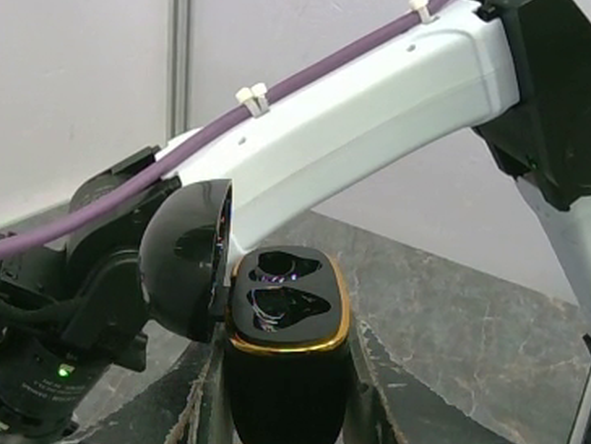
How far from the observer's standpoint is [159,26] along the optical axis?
100.9 cm

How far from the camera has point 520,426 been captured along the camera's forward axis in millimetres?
588

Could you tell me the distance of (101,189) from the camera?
32.1 cm

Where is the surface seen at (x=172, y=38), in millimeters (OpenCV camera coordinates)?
(-197, -294, 1035)

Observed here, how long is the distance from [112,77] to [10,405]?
715mm

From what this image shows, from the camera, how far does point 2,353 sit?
1.038 ft

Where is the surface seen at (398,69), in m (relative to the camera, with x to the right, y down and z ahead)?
(0.049, -0.072, 0.305)

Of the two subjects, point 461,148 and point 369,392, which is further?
point 461,148

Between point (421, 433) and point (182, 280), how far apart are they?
0.176ft

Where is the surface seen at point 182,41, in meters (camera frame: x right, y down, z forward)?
(-0.181, -0.289, 1.034)

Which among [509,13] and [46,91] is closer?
[509,13]

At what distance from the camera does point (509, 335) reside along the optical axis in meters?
0.722

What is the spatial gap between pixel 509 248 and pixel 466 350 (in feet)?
0.743

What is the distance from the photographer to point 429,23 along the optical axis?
1.054 ft

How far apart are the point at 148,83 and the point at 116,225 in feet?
2.567

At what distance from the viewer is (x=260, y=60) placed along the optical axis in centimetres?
98.1

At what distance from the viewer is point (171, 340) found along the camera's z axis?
648 mm

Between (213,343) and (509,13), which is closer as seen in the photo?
(213,343)

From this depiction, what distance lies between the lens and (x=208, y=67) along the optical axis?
3.397 ft

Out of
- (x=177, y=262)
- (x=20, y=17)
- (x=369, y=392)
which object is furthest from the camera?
(x=20, y=17)

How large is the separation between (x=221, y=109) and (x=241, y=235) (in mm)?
769

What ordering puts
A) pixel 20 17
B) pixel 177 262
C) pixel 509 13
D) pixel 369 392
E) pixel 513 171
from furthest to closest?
pixel 20 17
pixel 513 171
pixel 509 13
pixel 177 262
pixel 369 392

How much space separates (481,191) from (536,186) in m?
0.488
